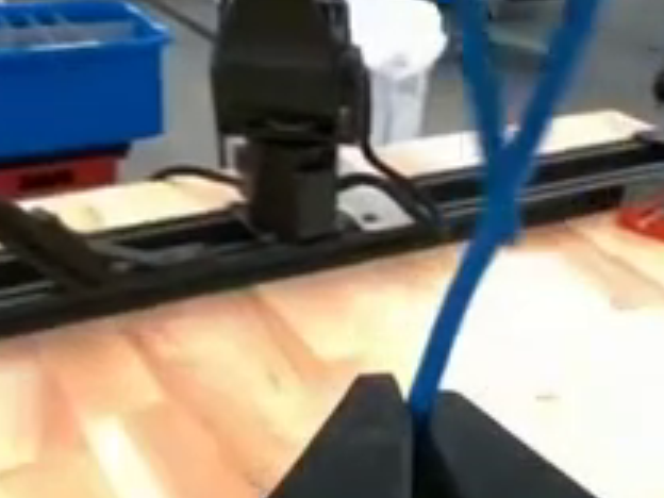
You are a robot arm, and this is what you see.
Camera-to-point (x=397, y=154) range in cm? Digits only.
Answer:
81.4
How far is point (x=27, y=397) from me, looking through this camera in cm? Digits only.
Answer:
50.3
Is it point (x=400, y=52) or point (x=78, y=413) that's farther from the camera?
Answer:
point (x=400, y=52)
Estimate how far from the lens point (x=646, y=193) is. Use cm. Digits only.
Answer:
72.4
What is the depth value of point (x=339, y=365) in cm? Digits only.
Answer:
53.9
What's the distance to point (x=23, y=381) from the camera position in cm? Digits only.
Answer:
51.4
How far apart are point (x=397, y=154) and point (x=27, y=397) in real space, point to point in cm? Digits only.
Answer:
39.8
